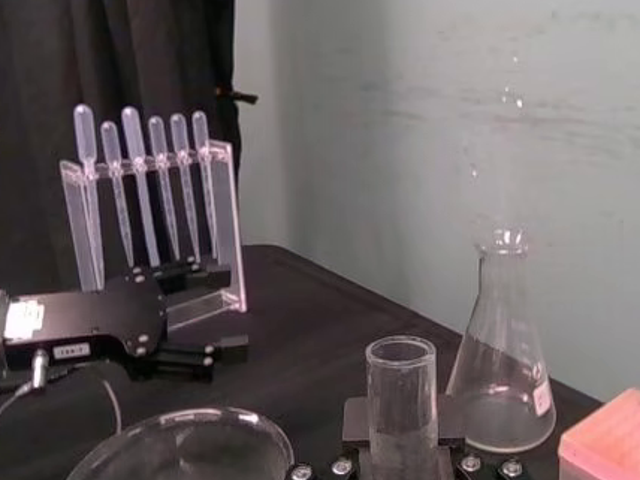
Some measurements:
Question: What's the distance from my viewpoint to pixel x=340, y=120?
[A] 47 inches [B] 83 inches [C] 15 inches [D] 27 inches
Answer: A

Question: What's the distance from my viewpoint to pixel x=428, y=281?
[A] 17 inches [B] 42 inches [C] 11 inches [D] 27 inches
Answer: B

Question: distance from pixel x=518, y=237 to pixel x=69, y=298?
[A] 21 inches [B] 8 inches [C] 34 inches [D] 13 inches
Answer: D

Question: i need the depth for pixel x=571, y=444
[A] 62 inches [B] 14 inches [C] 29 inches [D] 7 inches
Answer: B

